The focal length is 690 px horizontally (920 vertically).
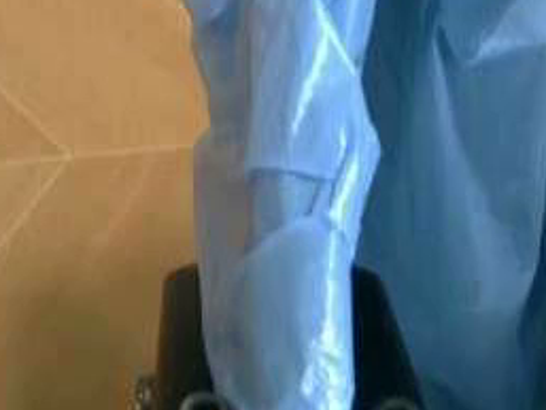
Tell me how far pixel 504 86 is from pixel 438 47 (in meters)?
0.02

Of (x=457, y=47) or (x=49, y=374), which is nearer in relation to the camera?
(x=457, y=47)

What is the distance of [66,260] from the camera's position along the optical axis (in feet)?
1.54

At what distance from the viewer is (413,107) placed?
0.15 m

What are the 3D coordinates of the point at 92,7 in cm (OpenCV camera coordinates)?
(-15.0, -12.1, 55.9)

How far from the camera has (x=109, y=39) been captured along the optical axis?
0.55 meters

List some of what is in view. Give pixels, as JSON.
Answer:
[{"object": "blue bag", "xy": [298, 374]}]

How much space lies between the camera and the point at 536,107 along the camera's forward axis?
152mm

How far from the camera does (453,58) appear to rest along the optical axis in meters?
0.14

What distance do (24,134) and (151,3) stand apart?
5.45 inches

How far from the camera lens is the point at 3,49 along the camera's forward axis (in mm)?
528

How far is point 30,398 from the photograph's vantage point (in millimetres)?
429

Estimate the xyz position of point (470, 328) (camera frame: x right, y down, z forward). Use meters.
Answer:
(0.051, 0.024, 0.183)

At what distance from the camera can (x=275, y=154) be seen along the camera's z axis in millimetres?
80

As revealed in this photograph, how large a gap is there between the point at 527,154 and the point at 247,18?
0.09 m

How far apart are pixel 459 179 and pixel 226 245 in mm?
80
